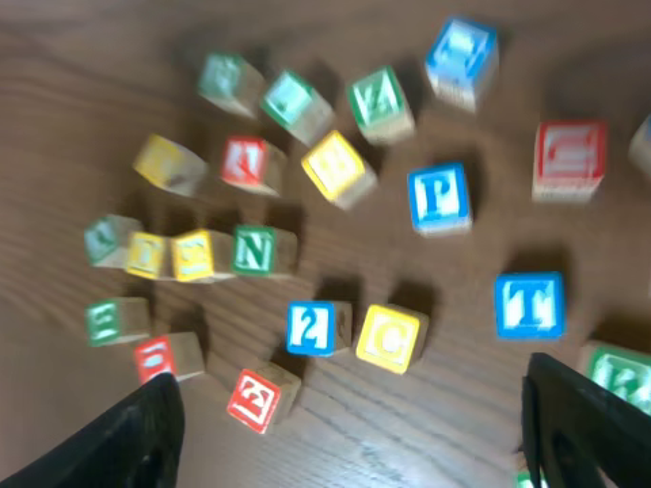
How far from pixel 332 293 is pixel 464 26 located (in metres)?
0.176

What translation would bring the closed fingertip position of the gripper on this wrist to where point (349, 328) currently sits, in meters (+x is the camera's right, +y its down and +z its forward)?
(0.012, 0.018, 0.177)

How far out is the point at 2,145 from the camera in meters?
0.450

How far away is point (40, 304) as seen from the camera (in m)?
0.399

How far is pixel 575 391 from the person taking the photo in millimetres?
74

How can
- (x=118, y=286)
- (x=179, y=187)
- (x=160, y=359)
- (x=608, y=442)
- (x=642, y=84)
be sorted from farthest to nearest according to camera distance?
1. (x=118, y=286)
2. (x=179, y=187)
3. (x=160, y=359)
4. (x=642, y=84)
5. (x=608, y=442)

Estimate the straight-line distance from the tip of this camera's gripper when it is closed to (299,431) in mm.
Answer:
210

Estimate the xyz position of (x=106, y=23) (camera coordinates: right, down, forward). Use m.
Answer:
(-0.201, -0.203, 0.408)

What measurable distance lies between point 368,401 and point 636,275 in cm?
16.4

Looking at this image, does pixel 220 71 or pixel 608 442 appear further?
pixel 220 71

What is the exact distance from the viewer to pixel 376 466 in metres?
0.262

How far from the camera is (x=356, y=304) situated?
27.9cm

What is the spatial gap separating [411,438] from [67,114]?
40.6 cm

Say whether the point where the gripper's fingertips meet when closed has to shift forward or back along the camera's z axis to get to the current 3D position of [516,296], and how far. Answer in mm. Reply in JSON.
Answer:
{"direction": "forward", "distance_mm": 119}

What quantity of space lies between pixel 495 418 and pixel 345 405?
3.50 inches

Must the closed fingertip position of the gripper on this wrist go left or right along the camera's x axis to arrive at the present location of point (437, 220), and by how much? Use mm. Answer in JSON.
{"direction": "right", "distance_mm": 57}

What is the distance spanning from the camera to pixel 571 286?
9.09 inches

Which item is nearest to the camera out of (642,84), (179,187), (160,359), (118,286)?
(642,84)

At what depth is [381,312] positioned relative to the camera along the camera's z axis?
0.791 ft

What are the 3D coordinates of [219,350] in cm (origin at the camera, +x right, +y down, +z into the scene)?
(-7.5, 7.6, 31.6)

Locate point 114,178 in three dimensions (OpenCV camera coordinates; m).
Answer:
(-0.179, -0.056, 0.379)

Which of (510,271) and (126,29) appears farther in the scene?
(126,29)

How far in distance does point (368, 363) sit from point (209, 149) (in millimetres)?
199

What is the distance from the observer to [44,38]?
0.444 metres

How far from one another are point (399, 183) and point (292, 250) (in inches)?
3.24

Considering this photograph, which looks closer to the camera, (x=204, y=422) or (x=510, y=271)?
(x=510, y=271)

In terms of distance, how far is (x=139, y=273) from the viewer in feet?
1.038
